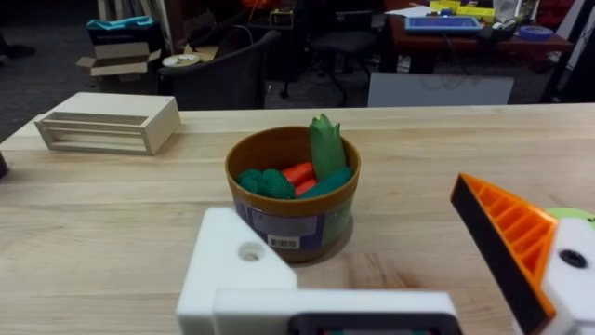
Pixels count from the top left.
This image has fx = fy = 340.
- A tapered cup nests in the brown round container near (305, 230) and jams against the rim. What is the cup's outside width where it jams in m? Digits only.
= 0.130
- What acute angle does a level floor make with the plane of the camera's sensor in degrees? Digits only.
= 55
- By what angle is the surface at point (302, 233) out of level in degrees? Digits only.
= 86
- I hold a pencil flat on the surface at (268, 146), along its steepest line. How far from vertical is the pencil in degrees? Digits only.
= 3
